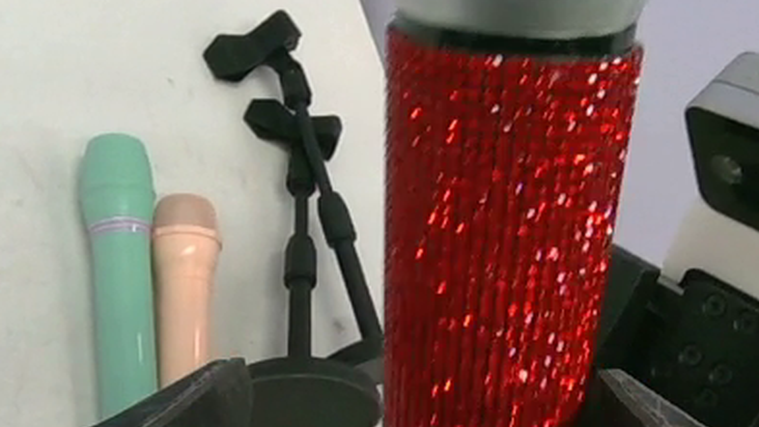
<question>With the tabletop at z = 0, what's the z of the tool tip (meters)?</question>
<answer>0.351 m</answer>
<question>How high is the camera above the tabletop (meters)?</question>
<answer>0.450 m</answer>
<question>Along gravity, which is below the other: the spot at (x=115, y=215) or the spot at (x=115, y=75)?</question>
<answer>the spot at (x=115, y=75)</answer>
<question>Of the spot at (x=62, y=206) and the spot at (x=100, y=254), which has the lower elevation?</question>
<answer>the spot at (x=62, y=206)</answer>
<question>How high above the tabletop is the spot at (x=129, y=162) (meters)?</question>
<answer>0.042 m</answer>
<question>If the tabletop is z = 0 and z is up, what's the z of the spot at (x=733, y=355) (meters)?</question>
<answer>0.383 m</answer>
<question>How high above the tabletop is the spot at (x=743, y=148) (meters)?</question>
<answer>0.404 m</answer>
